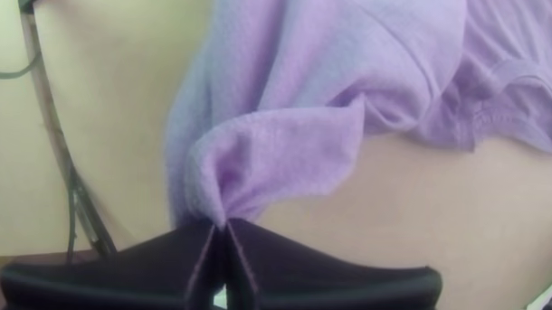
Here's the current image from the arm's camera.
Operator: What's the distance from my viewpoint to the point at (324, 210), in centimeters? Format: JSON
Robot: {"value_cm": 21.4}
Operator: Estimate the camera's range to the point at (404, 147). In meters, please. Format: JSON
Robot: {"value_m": 0.202}
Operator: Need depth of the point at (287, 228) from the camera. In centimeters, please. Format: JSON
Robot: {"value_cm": 21.9}
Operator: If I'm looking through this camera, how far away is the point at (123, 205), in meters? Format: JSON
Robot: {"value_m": 0.222}
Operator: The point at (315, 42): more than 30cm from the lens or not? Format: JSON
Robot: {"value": false}
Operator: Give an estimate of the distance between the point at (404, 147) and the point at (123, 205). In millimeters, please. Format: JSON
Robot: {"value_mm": 213}
